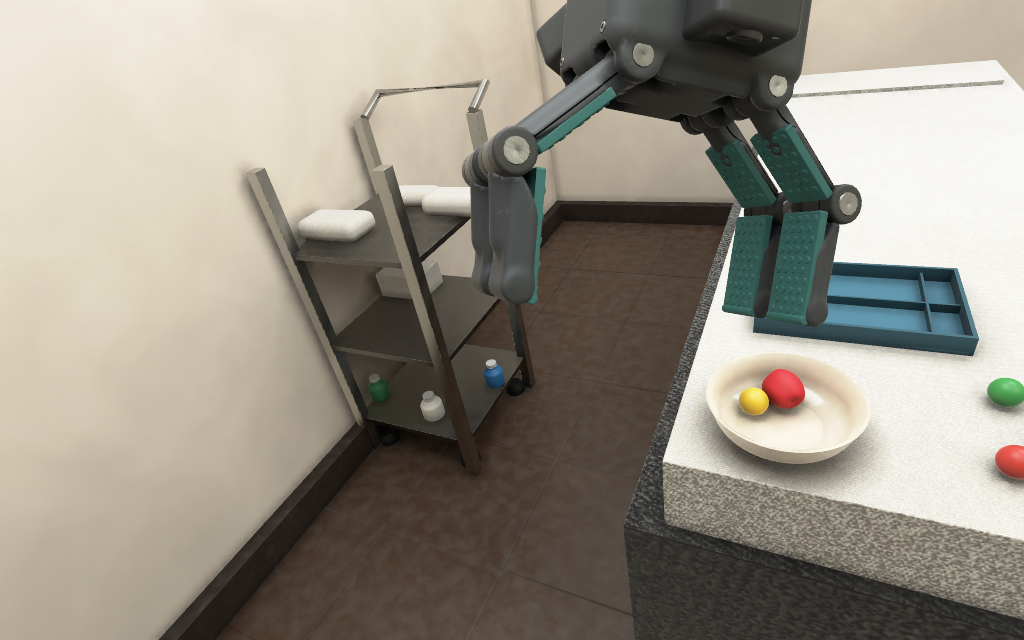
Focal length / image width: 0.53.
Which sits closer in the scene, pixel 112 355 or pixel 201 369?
pixel 112 355

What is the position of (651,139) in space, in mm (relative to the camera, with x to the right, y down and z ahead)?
(725, -938, 2874)

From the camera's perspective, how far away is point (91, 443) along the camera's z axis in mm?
1200

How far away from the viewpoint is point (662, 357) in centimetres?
211.6

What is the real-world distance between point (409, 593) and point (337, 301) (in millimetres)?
905

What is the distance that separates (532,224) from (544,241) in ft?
9.679

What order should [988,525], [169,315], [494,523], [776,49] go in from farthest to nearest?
1. [494,523]
2. [169,315]
3. [988,525]
4. [776,49]

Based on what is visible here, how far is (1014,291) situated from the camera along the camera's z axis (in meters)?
0.799

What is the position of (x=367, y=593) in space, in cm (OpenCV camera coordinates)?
(-39.4, 74.6, 150.9)

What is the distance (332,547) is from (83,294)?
95.6 centimetres

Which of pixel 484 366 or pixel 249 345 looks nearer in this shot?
pixel 249 345

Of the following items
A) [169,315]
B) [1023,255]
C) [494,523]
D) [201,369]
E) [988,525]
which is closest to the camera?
[988,525]

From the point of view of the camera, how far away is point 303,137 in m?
1.613

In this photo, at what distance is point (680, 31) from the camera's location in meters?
0.188

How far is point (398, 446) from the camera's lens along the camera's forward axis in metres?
1.963

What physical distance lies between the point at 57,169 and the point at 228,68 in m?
0.482

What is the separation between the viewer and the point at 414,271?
1.371m

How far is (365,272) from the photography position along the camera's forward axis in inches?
75.10

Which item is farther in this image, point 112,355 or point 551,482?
point 551,482

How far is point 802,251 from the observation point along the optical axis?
0.735 feet

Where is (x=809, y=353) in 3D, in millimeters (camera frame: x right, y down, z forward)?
(412, 46, 765)

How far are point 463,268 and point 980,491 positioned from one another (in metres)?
2.071

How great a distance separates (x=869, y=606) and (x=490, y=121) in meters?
2.336
